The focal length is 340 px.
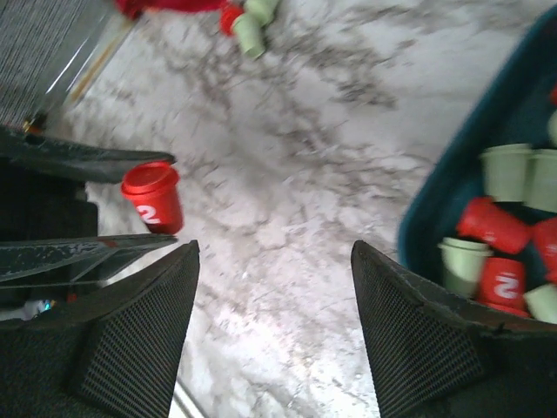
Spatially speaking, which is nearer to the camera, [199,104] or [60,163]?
[60,163]

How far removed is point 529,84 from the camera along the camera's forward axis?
273 millimetres

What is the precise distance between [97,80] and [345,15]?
0.437 m

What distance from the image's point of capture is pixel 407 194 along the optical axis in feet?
1.037

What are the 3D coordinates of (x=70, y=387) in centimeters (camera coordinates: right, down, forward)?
(-3.8, 3.2, 6.1)

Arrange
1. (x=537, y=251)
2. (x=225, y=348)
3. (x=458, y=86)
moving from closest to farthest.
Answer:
(x=537, y=251)
(x=458, y=86)
(x=225, y=348)

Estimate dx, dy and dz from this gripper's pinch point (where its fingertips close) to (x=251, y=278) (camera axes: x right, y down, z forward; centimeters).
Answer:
(-2.7, 5.6, 22.8)

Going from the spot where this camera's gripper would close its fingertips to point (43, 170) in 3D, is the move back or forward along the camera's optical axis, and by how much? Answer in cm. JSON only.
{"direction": "forward", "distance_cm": 6.6}

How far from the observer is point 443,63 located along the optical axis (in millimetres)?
321

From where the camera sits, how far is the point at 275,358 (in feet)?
1.143

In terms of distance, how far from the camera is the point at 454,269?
0.260 m

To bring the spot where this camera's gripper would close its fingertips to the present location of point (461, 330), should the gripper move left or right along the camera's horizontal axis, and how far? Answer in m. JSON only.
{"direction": "right", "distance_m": 0.038}

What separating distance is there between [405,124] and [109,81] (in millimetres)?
489

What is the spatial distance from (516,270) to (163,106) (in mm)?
463

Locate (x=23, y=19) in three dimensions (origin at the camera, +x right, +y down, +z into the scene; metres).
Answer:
(-0.435, -0.323, 0.573)

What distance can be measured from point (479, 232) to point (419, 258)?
0.049 meters

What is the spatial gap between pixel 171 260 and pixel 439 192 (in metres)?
0.228

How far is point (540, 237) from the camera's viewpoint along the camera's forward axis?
243mm

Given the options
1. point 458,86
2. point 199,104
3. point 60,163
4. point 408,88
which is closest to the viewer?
point 60,163

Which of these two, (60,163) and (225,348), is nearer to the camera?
(60,163)

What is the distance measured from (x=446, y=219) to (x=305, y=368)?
192 millimetres

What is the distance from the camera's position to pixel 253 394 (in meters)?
0.353

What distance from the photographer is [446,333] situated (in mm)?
65

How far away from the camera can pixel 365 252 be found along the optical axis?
0.128 m

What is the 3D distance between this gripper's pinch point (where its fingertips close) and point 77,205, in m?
0.173

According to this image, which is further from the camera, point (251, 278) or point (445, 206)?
point (251, 278)

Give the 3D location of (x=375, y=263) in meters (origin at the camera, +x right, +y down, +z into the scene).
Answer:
(0.032, 0.018, 0.115)
